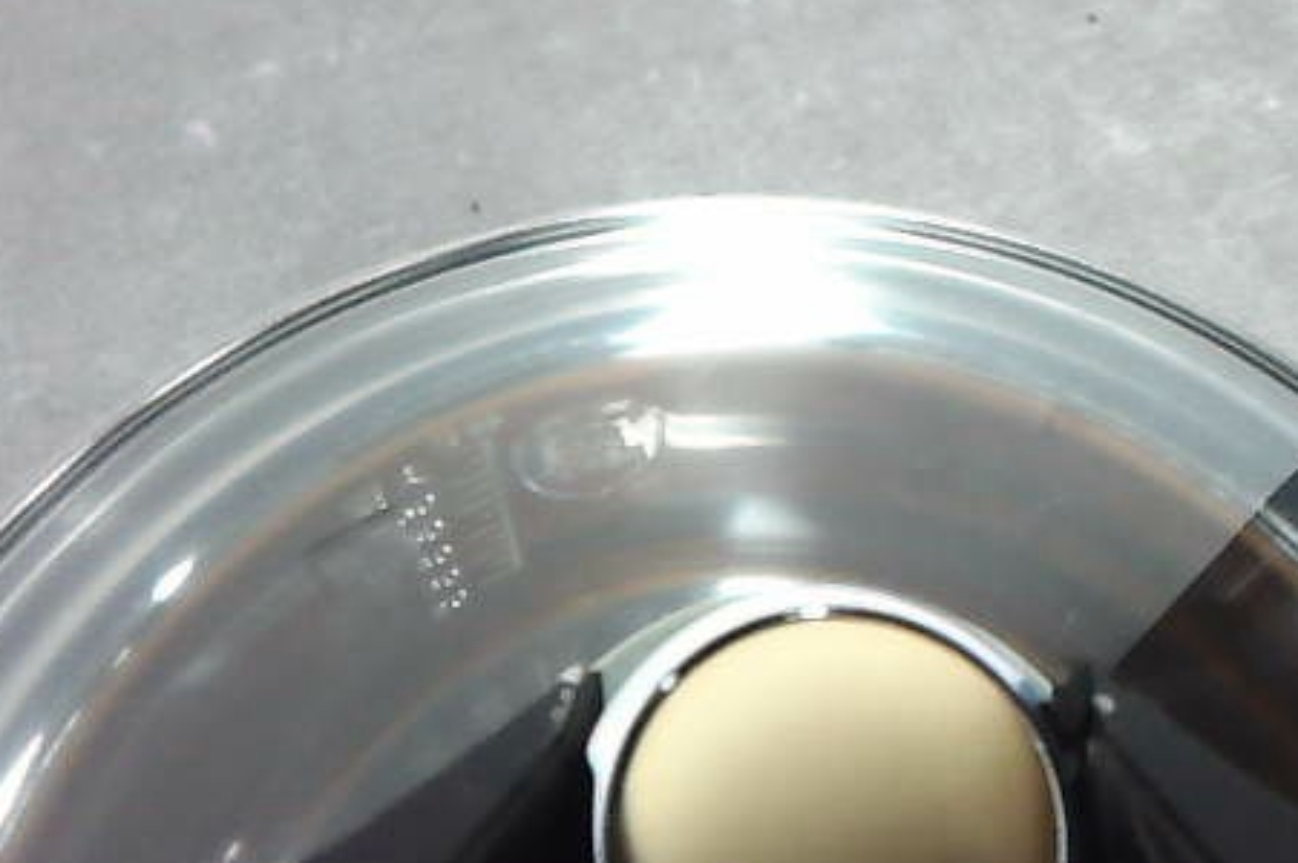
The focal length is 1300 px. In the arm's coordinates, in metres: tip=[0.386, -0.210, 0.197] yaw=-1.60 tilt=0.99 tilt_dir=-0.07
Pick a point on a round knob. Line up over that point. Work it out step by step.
Round knob: at (836, 835)
Spot straight below the gripper: (829, 711)
Offset right in the picture ≈ 0.000 m
Offset up in the picture ≈ -0.019 m
Picture right, in the arm's axes = (cos(yaw), sin(yaw)) = (cos(-1.60), sin(-1.60)) = (-0.029, -1.000)
Picture up, in the arm's axes = (-sin(yaw), cos(yaw)) = (1.000, -0.029)
Move = offset right · picture right + offset up · picture up = 0.000 · (-0.029, -1.000) + (-0.019) · (1.000, -0.029) = (-0.019, 0.001) m
New position = tip + move = (0.386, -0.210) + (-0.019, 0.001) = (0.367, -0.209) m
Distance to move = √((-0.019)² + 0.001²) = 0.019 m
Lined up already (within 0.02 m)? 0.019 < 0.02, so yes
